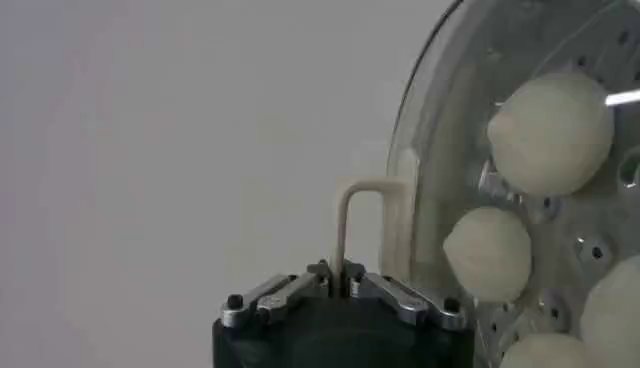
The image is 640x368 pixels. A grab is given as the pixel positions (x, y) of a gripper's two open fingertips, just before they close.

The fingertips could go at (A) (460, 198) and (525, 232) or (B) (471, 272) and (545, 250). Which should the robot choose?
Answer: B

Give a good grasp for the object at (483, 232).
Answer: [[489, 200], [503, 312]]

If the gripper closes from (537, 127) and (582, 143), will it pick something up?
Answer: No

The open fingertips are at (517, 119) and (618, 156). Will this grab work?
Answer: Yes

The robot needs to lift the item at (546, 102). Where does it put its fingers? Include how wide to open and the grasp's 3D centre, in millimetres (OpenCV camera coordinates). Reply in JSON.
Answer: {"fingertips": [[517, 195], [621, 89]], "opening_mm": 89, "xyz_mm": [148, -20, 200]}

